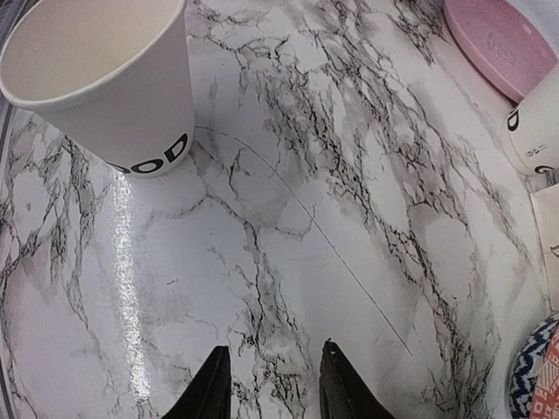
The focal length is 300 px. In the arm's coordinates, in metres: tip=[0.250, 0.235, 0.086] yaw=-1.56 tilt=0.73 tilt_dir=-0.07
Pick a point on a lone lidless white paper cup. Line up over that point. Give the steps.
Lone lidless white paper cup: pixel (105, 83)
Spot straight below the gripper: (264, 331)
Offset right in the picture: about -0.056 m
Offset up in the picture: about 0.085 m
Picture right, in the arm's axes = (cos(yaw), sin(yaw)) = (cos(-1.56), sin(-1.56)) = (0.011, -1.000)
Picture up, in the arm's axes = (-sin(yaw), cos(yaw)) = (1.000, 0.011)
Move = offset right * picture right + offset up * picture up = -0.056 * (0.011, -1.000) + 0.085 * (1.000, 0.011) = (0.084, 0.057) m
Target = tip + move = (0.250, 0.235) + (0.084, 0.057) = (0.334, 0.292) m
Length of the move = sqrt(0.084^2 + 0.057^2) = 0.102 m
Lined up to begin with (within 0.02 m)? 0.102 >= 0.02, so no
